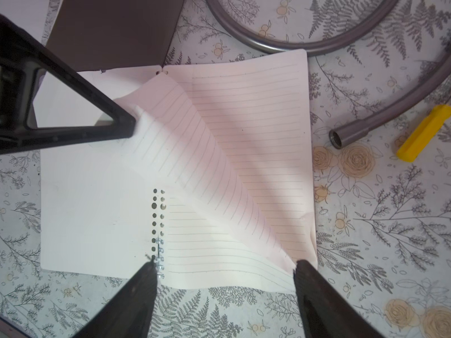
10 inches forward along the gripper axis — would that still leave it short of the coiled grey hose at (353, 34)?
no
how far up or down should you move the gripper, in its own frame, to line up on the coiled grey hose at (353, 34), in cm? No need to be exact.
The gripper's vertical error to the coiled grey hose at (353, 34), expressed in its own frame, is 12 centimetres up.
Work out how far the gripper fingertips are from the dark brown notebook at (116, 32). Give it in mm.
The gap is 323 millimetres.
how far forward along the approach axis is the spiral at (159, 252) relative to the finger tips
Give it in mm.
108 millimetres forward.
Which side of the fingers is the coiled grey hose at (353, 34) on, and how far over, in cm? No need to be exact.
Roughly 14 centimetres to the right for the coiled grey hose at (353, 34).
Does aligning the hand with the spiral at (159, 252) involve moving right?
no
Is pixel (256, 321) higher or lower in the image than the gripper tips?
Pixel (256, 321) is lower in the image.
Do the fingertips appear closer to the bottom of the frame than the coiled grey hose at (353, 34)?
Yes.
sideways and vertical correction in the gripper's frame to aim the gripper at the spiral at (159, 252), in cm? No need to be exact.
Aligning the claw with the spiral at (159, 252) in the gripper's own frame takes 8 centimetres to the left and 11 centimetres down.
